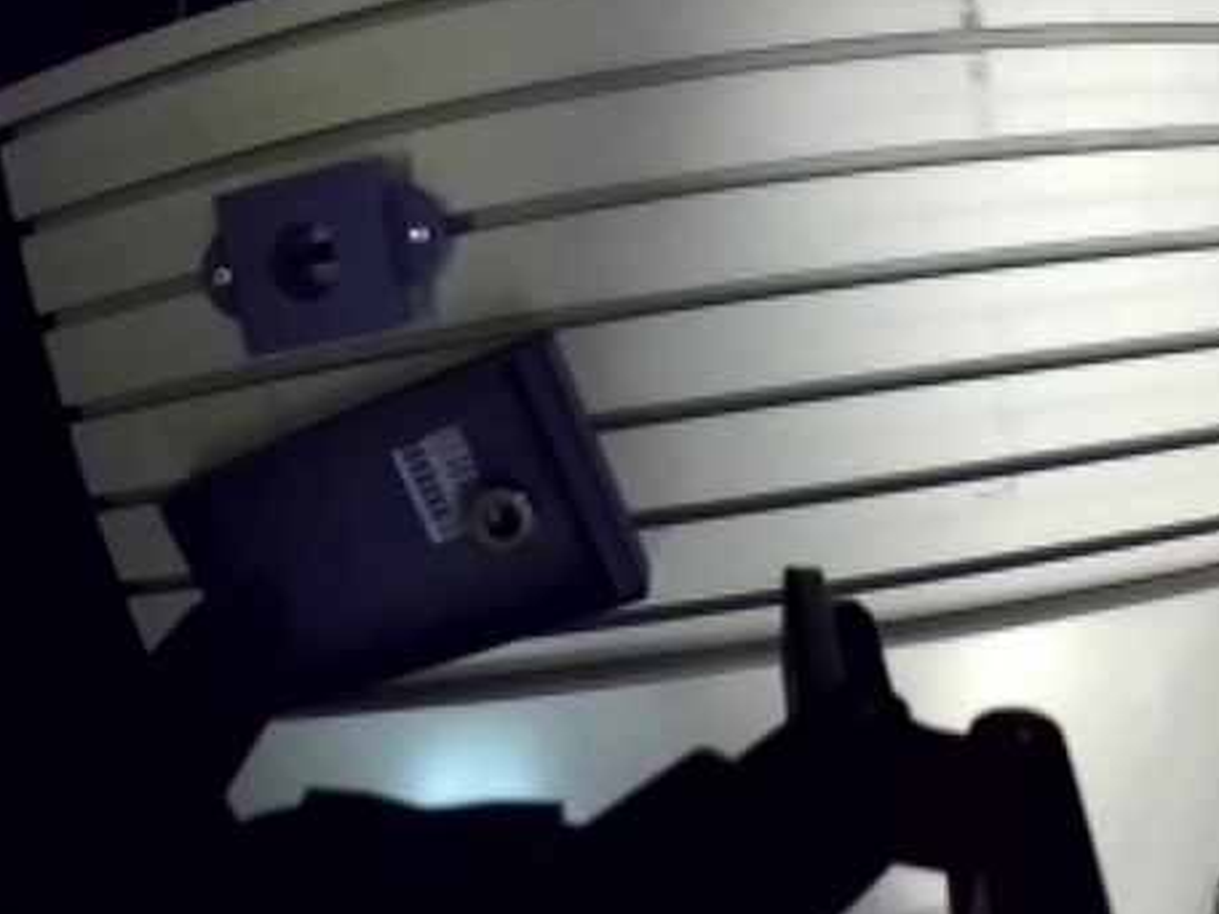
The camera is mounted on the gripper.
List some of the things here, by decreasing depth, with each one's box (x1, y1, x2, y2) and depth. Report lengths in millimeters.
metal nut: [468, 486, 537, 551]; 469 mm
purple mounting bracket: [200, 158, 452, 355]; 408 mm

